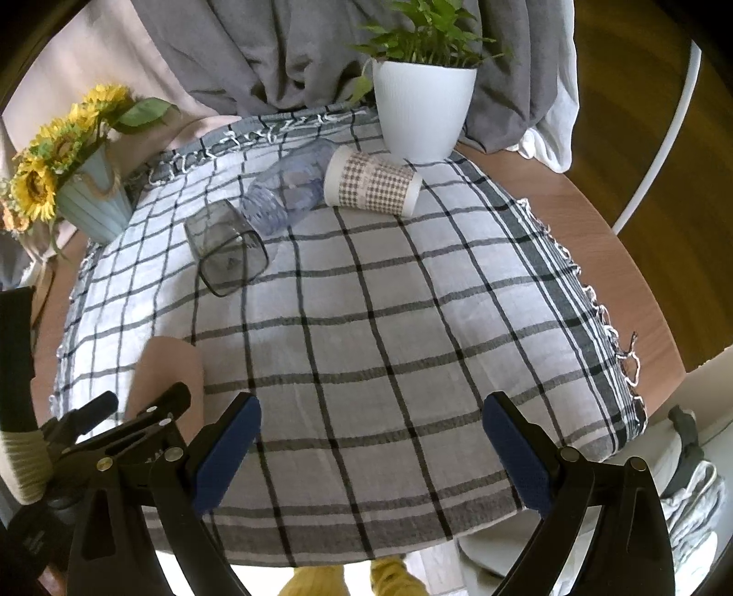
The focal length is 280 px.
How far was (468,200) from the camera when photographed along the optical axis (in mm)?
317

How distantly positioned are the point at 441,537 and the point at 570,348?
0.20 meters

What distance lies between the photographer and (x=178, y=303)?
0.26 metres

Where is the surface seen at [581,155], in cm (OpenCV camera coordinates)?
(35.5, -26.8, 31.7)

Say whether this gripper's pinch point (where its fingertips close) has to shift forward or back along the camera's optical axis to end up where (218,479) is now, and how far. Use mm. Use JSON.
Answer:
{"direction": "back", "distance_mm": 62}

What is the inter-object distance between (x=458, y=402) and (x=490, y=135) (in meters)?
0.42

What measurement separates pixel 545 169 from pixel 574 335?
332mm

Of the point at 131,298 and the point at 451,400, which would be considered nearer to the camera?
the point at 451,400

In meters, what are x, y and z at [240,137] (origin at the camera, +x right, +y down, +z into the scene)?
(-0.232, -0.318, 0.394)

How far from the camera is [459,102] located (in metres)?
0.28

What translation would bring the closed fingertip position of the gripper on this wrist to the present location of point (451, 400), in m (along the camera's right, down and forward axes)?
(0.062, 0.029, 0.077)

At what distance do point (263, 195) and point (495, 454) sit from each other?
1.023 ft

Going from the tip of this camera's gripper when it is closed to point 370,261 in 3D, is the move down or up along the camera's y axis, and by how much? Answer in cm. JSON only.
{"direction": "up", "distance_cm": 8.9}

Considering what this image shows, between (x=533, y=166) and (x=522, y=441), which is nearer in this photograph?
(x=522, y=441)

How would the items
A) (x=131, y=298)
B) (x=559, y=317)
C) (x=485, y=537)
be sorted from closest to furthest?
(x=485, y=537) → (x=559, y=317) → (x=131, y=298)

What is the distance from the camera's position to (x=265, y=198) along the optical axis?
25.2 centimetres

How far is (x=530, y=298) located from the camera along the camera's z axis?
9.73 inches

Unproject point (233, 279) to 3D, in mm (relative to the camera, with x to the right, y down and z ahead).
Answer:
(-141, -36, 267)

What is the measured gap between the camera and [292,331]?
0.781ft

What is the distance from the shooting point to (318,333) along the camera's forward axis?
237 mm

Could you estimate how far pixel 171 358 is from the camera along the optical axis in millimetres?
178

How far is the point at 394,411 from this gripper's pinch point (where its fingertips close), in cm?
8.5

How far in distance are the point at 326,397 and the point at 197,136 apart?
541mm

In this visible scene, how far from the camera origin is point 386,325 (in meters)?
0.24

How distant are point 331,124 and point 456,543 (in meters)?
0.59

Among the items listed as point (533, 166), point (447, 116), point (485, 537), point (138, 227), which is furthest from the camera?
point (533, 166)
